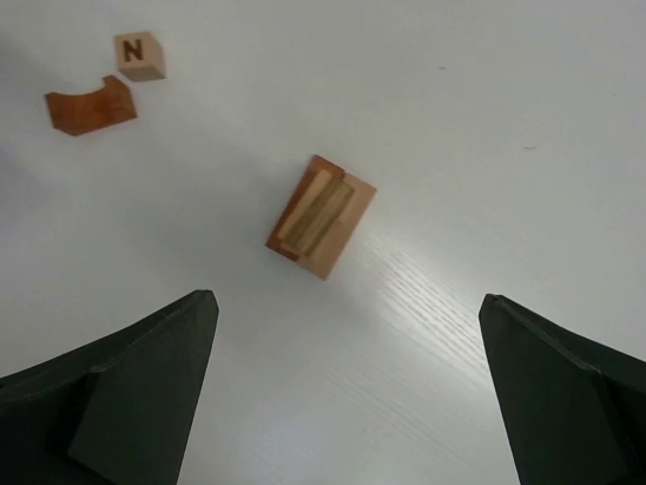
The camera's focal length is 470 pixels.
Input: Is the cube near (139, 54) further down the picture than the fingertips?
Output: No.
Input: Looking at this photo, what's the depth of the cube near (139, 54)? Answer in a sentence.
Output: It's about 37.9 centimeters away.
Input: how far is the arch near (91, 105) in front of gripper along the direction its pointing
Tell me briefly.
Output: 26.7 centimeters or so.
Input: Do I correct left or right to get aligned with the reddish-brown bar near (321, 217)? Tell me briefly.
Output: Left for the reddish-brown bar near (321, 217).
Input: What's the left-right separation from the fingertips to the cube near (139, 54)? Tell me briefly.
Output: Should be 17.0 centimeters left.
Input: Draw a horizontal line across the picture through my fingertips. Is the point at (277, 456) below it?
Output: Yes.
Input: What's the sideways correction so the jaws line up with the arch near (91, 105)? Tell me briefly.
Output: About 22.0 centimeters left.
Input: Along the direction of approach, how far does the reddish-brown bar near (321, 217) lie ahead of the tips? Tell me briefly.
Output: The reddish-brown bar near (321, 217): 15.0 centimeters.
